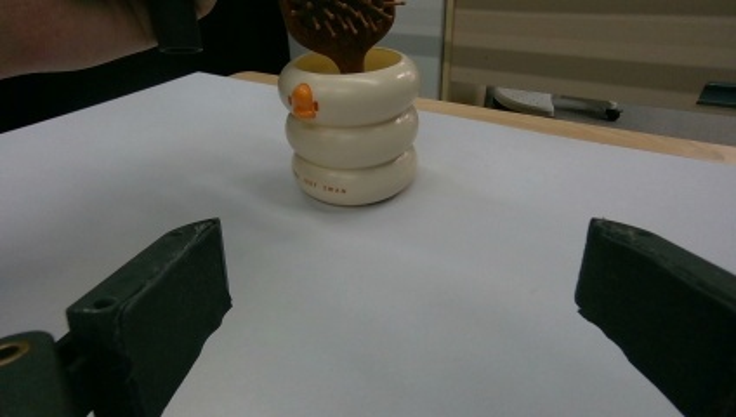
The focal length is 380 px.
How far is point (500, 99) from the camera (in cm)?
192.0
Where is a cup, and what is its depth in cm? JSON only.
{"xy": [353, 131], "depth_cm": 25.7}
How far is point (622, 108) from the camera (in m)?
1.921
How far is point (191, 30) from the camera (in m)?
0.228
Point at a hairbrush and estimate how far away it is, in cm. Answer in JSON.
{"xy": [337, 28], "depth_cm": 24.9}
